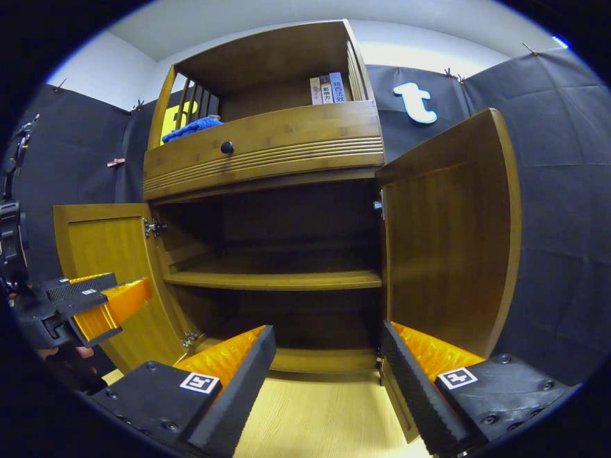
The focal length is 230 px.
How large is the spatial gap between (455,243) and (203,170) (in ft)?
1.474

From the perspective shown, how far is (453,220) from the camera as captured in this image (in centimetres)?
14.8

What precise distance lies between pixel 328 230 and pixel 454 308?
24.33 inches

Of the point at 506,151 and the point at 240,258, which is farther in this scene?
the point at 240,258

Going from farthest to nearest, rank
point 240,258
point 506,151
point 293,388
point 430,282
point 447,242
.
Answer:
point 240,258 > point 293,388 > point 430,282 > point 447,242 > point 506,151

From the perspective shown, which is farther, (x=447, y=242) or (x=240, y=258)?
(x=240, y=258)

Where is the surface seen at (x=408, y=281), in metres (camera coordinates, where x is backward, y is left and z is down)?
(-0.265, -0.136, 0.080)

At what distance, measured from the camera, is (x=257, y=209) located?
2.609ft

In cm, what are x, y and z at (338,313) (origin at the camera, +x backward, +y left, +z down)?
(-77.6, -11.9, 36.3)

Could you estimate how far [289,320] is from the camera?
759 mm

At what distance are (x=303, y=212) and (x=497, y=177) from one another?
691 mm

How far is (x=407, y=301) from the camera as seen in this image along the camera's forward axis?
0.893 ft

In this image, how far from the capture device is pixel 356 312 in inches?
30.15

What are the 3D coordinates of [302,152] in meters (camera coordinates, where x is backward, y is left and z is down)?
(-0.375, 0.007, -0.156)

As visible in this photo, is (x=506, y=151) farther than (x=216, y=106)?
No

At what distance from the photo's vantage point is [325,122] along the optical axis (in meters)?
0.365

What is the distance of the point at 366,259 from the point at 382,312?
0.181 m

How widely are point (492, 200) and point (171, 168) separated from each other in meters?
0.553

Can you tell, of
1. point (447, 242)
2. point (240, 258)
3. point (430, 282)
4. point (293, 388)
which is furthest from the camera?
point (240, 258)

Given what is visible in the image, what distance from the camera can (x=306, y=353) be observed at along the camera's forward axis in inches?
21.91

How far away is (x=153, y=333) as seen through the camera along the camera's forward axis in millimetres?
402

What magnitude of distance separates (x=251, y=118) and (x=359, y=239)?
543 millimetres

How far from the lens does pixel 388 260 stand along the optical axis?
353 mm
